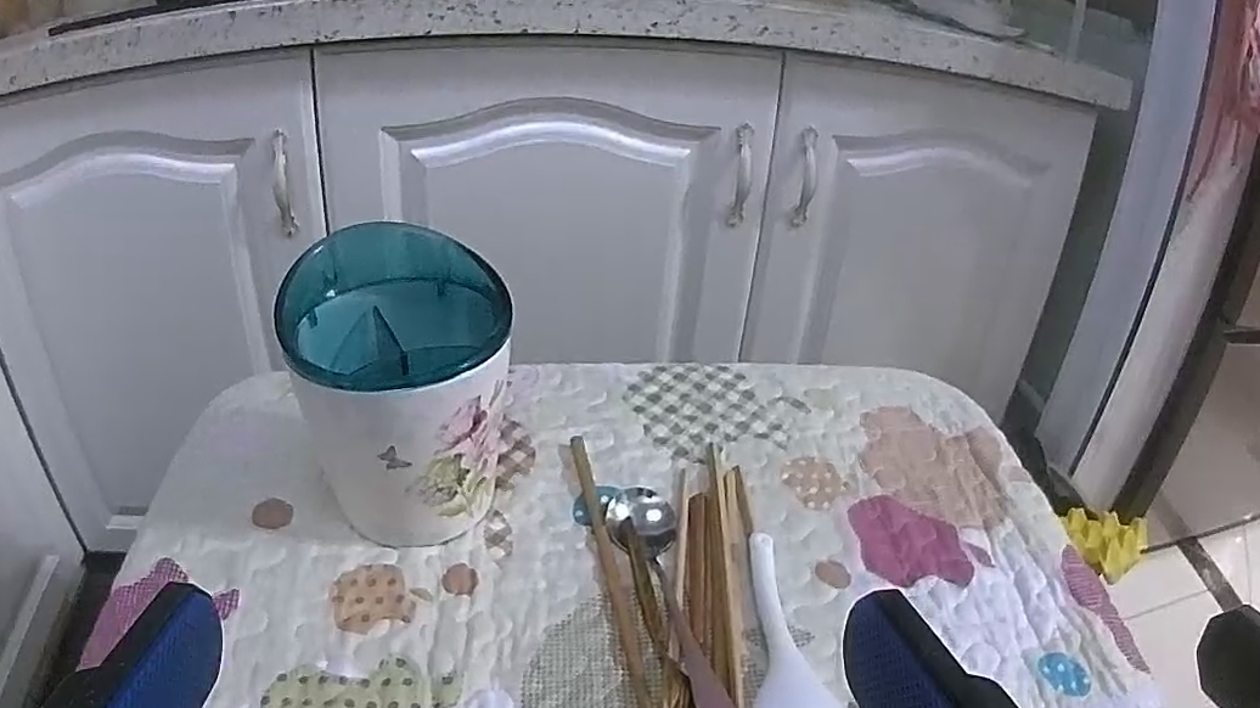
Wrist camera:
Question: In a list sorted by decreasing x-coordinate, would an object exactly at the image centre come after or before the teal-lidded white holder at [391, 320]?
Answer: Before.

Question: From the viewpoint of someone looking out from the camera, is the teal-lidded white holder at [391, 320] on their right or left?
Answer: Left.

